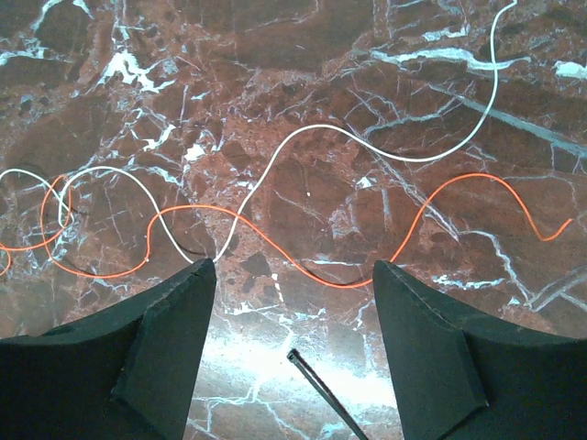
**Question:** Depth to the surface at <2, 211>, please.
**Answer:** Somewhere near 42.7cm.

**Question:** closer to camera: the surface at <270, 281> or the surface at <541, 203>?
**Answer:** The surface at <541, 203> is nearer.

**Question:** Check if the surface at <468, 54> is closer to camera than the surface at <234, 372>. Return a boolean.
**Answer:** true

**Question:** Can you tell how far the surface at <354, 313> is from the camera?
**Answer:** 32.1cm, roughly.

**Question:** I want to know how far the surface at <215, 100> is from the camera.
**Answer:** Around 35.5cm.

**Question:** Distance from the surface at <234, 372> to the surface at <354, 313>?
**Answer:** Roughly 13.4cm.

